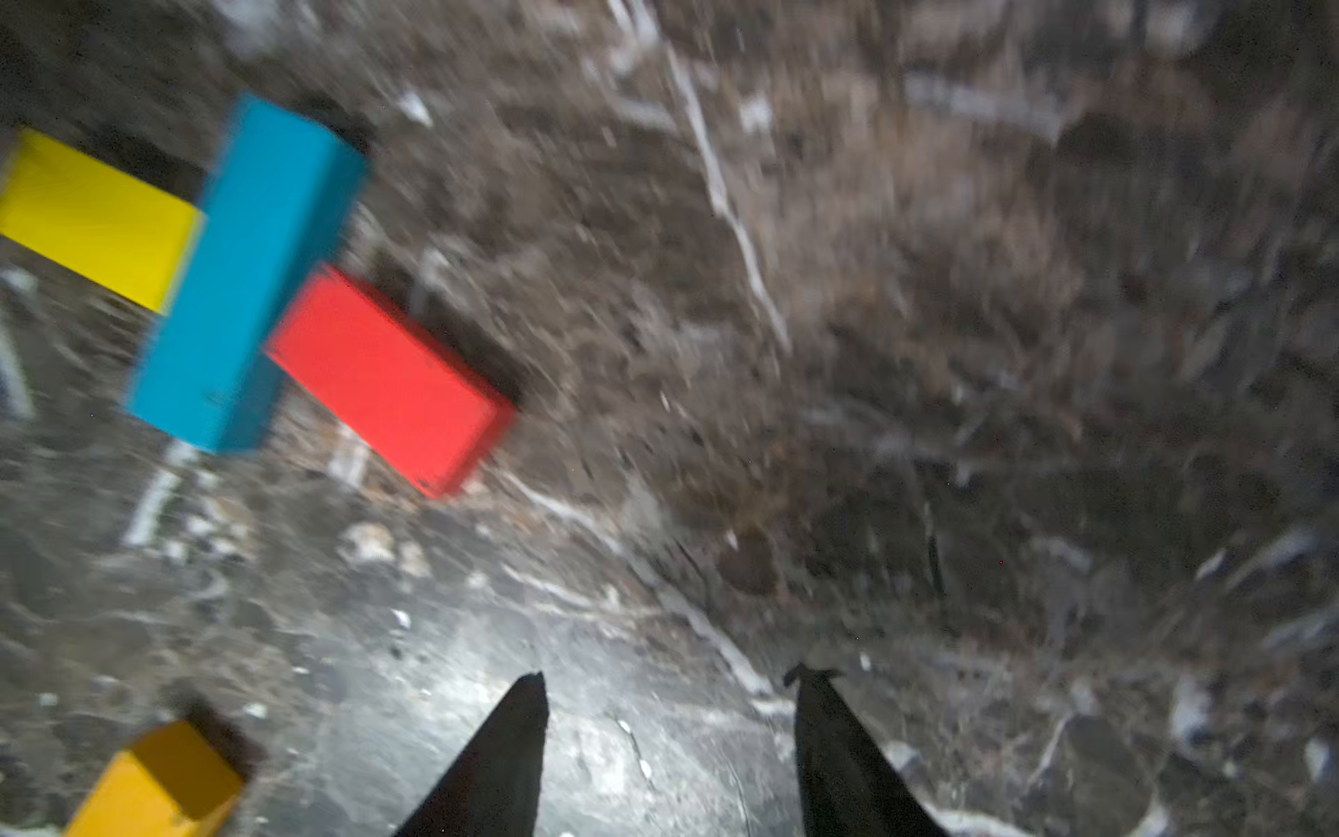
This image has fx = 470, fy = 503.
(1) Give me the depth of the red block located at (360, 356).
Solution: 5.0 in
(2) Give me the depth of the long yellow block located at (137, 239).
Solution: 5.2 in
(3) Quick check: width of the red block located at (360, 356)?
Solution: 1.2 in
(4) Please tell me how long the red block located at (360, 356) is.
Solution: 2.6 in
